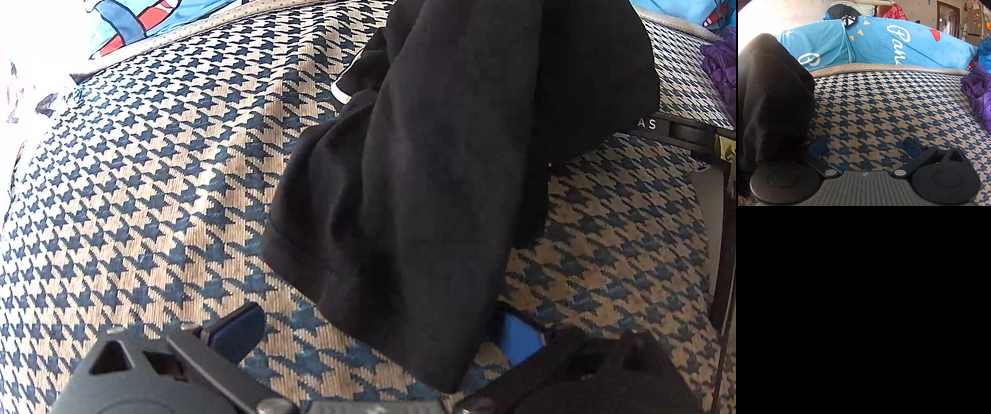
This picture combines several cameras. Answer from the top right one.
what is distance of the light blue printed blanket seen at [880, 43] to the camera
(Unit: mm) Digits only.
315

Need depth of point [878, 63] from the camera. (Unit: mm) Digits only.
337

How far off is point [887, 96] from the light blue printed blanket seen at [880, 43] in mm? Digits only.
195

For point [849, 168] and point [935, 178], how much farther from the camera is the first in mm? Digits only.
76

How far does point [818, 45] lie from the point of view of this shot in mm? Digits only.
297

Check which of point [887, 96] and point [859, 155] is farther from the camera.
point [887, 96]

What's the distance to point [955, 102] from the camera position in mm? Digits only.
217

Could you tell me how far apart point [878, 63] and point [849, 168] really are in mm? Digits only.
305

